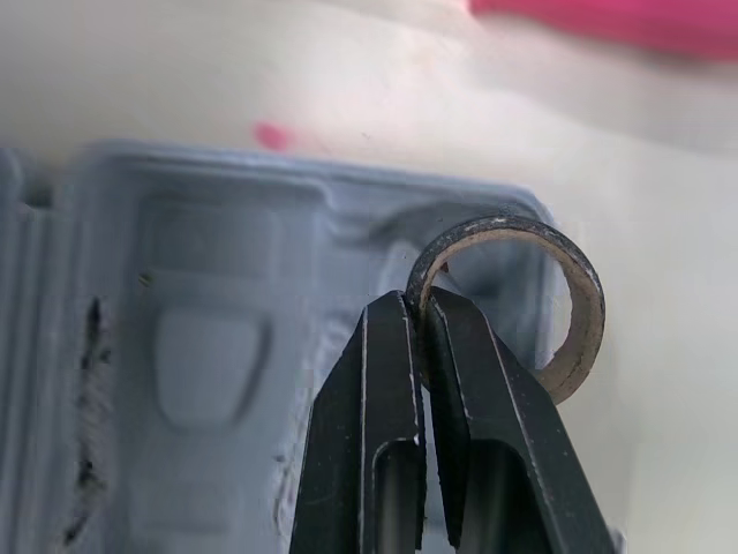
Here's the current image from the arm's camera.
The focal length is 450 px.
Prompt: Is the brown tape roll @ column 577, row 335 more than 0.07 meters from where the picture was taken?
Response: yes

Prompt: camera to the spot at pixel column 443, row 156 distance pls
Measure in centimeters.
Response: 13 centimeters

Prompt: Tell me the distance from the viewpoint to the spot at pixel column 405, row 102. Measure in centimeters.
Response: 13 centimeters

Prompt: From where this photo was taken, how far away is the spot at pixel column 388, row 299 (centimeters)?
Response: 9 centimeters

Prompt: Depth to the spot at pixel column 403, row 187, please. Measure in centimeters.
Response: 12 centimeters

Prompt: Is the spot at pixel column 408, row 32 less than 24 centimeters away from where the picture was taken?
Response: yes

